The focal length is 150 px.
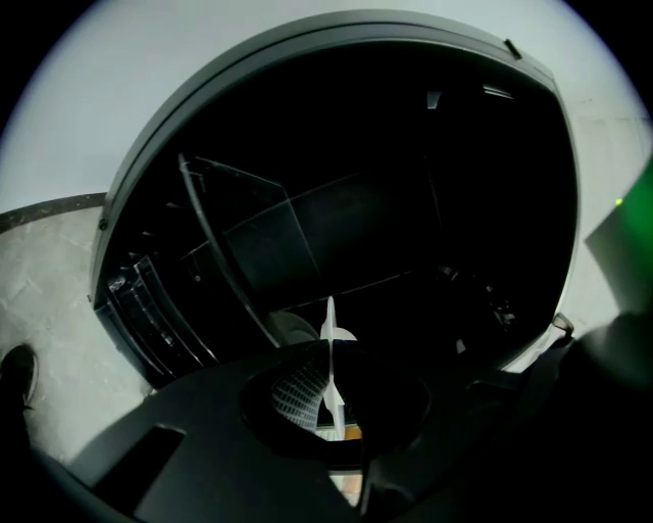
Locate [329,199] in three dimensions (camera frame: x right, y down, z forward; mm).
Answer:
(1, -147, 343)

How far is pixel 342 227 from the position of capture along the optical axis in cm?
36.3

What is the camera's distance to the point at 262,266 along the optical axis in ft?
1.309

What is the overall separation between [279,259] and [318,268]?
4.21 inches

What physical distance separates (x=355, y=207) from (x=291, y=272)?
231 mm

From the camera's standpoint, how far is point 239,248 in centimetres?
38.2

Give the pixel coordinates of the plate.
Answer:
[330,332]

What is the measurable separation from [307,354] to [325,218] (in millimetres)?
318

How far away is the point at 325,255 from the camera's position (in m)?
0.386

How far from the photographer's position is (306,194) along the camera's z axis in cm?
33.9

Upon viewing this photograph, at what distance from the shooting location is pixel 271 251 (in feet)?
1.269

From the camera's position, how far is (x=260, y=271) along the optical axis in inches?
15.88

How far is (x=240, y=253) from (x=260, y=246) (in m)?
0.066

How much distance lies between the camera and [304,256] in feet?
1.278

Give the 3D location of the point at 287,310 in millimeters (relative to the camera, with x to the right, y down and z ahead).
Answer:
(-122, 139, 436)
